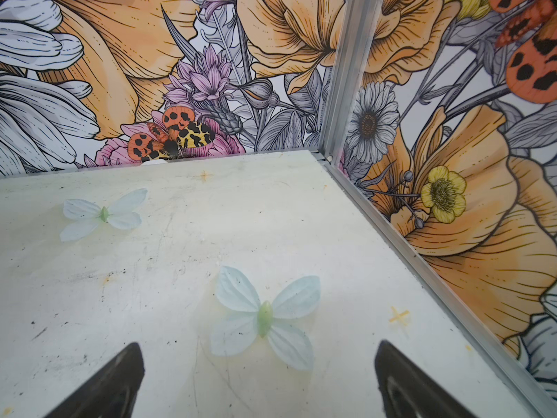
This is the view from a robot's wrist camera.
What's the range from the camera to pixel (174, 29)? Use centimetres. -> Its depth is about 33.0 centimetres.
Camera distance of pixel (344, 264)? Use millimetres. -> It's roughly 261 millimetres from the lens.
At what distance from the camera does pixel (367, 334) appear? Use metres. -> It's 0.206 metres away.
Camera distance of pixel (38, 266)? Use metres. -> I'd estimate 0.217 metres.
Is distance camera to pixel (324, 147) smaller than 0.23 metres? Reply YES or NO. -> NO
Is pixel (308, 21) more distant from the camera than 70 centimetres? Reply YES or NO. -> NO
